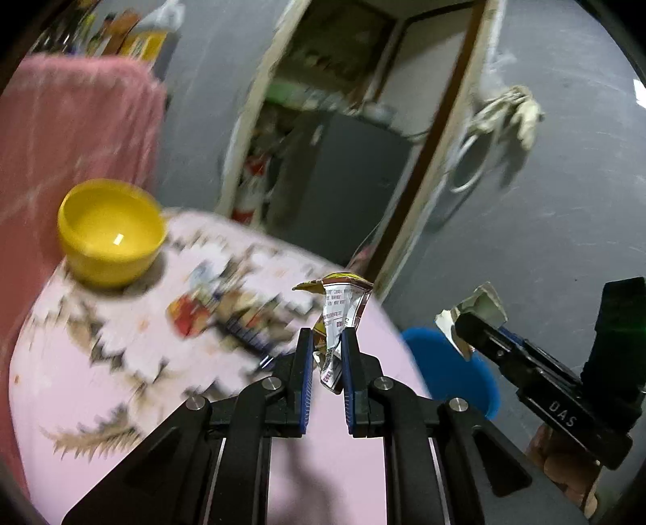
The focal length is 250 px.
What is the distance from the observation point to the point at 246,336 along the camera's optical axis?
0.22 meters

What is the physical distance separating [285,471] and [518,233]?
87.9 centimetres

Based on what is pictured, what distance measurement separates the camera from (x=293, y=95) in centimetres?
154.1

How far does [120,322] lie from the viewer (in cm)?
17.4

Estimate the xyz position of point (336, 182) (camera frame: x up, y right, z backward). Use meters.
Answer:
(0.421, 0.059, -1.111)

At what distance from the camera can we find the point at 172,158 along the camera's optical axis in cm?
52.7

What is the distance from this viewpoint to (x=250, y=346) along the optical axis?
0.738 feet

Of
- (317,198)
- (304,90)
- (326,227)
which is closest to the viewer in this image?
(317,198)

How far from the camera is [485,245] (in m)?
0.75

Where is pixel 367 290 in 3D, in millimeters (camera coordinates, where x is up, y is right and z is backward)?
(-11, 26, -150)

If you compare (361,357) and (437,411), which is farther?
(361,357)

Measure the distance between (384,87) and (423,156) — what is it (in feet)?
3.50

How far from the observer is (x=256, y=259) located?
1.086 feet

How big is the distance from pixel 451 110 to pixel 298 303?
3.143 ft

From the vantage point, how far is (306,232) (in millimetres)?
1230

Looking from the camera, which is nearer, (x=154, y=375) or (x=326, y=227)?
(x=154, y=375)

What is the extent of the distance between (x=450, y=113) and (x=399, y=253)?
0.64 metres

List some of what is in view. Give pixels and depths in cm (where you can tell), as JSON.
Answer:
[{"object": "crumpled white printed wrapper", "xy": [341, 319], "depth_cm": 13.5}, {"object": "yellow bowl", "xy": [111, 232]}, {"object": "table", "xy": [121, 404]}]
